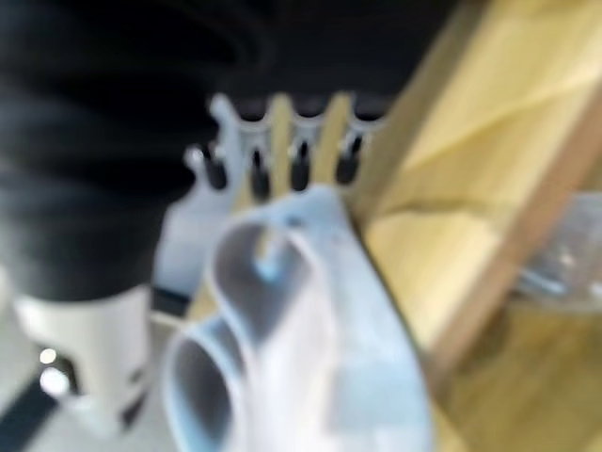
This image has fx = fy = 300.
Between the point at (454, 335) and the point at (87, 310), the one more in the foreground is the point at (87, 310).
Between the point at (24, 293) and the point at (573, 207), the one more in the foreground is the point at (24, 293).
Between the point at (459, 33) and the point at (568, 338), the one more in the foreground is the point at (459, 33).
The distance between the lens and the point at (468, 133) is 0.141m.
Straight-line distance, the point at (454, 335) to the point at (573, 207): 0.292m.
The distance separating the point at (87, 310) and the point at (459, 33) is roughly 0.226m.
